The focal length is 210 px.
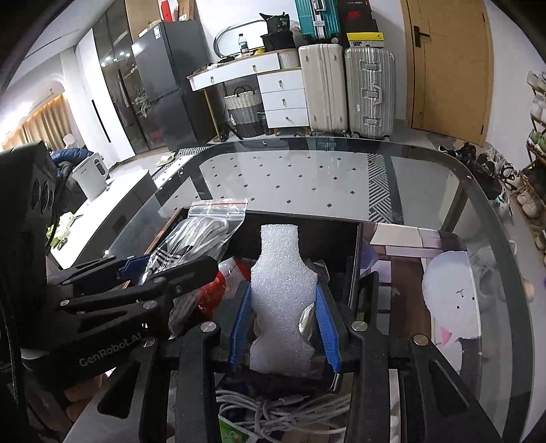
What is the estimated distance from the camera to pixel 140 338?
0.210ft

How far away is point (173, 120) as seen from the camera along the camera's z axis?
64.58 inches

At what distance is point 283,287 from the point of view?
0.110 m

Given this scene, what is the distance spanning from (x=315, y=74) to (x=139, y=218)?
1400 millimetres

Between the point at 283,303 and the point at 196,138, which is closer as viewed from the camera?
the point at 283,303

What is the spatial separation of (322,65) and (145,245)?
1458 mm

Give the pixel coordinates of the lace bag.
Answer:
[198,239]

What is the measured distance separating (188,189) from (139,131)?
249.6cm

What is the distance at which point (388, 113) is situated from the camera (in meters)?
1.136

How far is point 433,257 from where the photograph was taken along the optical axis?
19.0cm

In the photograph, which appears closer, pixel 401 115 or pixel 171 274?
pixel 171 274

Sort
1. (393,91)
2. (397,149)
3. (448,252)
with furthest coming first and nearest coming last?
(393,91)
(397,149)
(448,252)

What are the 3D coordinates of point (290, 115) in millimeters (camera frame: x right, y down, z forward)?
(57, -939, 1431)

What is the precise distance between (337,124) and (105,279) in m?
1.612

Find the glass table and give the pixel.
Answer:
(307, 174)

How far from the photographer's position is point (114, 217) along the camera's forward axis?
2.060 feet

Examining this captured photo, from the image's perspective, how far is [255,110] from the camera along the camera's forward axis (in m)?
1.522

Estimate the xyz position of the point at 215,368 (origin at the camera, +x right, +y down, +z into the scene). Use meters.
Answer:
(-0.024, 0.048, 0.062)

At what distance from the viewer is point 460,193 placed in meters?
0.273
